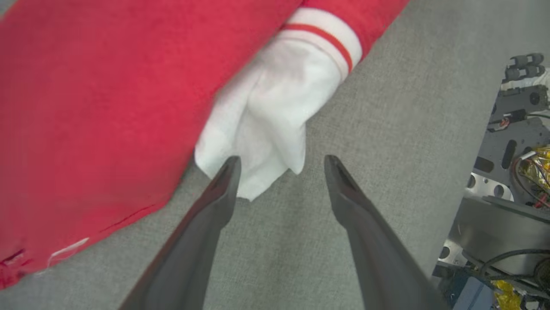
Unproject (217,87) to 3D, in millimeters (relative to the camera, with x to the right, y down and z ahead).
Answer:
(-28, -29, 101)

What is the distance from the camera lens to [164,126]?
0.097 m

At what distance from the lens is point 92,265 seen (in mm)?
128

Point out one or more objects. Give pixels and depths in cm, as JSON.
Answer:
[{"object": "white sleeve", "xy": [275, 108], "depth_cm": 10.6}]

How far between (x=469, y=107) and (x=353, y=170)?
0.383 ft

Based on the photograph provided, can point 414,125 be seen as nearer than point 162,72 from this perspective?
No

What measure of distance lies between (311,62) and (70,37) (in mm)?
107

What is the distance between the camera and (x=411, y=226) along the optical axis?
0.536 ft

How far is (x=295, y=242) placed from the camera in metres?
0.145

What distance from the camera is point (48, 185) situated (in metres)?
0.094

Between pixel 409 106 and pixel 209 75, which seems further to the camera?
pixel 409 106

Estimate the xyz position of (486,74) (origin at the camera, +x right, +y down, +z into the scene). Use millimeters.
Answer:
(179, -61, 169)

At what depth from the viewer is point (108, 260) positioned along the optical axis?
0.128 metres

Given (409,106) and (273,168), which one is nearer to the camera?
(273,168)

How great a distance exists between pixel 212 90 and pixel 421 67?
0.154 meters

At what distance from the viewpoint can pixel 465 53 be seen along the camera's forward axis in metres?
0.163

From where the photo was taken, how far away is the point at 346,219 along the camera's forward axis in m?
0.080

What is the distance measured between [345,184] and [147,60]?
0.332ft
